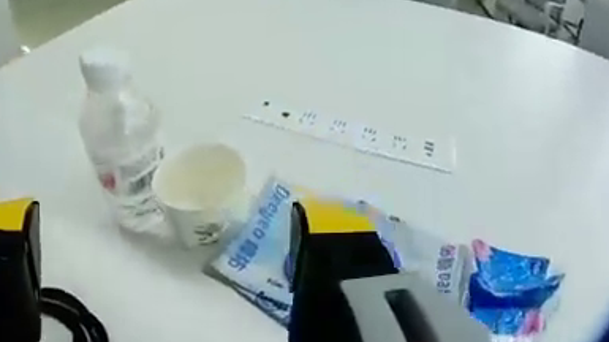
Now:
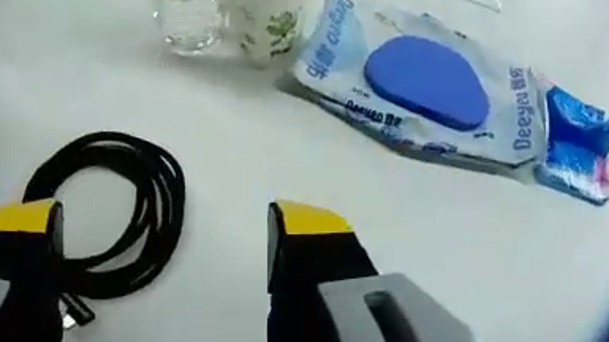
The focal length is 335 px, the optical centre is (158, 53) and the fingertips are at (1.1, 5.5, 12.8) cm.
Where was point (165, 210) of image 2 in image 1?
out of view
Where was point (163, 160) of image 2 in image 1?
[95, 323]
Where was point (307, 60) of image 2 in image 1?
[230, 254]
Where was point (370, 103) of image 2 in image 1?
[281, 294]
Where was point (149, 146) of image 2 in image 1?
[85, 311]
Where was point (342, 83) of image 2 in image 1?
[259, 274]
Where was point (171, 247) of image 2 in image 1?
out of view
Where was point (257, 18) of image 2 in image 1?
[184, 226]
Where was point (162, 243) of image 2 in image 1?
out of view
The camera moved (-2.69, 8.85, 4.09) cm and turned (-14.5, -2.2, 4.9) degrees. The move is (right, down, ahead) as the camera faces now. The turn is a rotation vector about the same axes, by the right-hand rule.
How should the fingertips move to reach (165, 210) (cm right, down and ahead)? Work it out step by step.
In image 1: out of view, so can't triangulate
Depth ≈ 17.0 cm
Right of the camera ≈ 0.4 cm
Down from the camera ≈ 8.6 cm
From the fingertips = (right, down, depth) - fingertips = (0.4, 8.6, 17.0) - (1.1, 5.5, 12.8) = (-0.7, 3.1, 4.2) cm
If I closed now, would that point be between the fingertips? no
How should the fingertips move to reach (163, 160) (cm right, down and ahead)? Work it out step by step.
In image 1: (95, 323)
Lens distortion: too large to triangulate
Depth ≈ 19.6 cm
Right of the camera ≈ 0.3 cm
Down from the camera ≈ 6.5 cm
From the fingertips = (right, down, depth) - fingertips = (0.3, 6.5, 19.6) - (1.1, 5.5, 12.8) = (-0.8, 1.0, 6.8) cm
If I closed now, would that point be between the fingertips? no
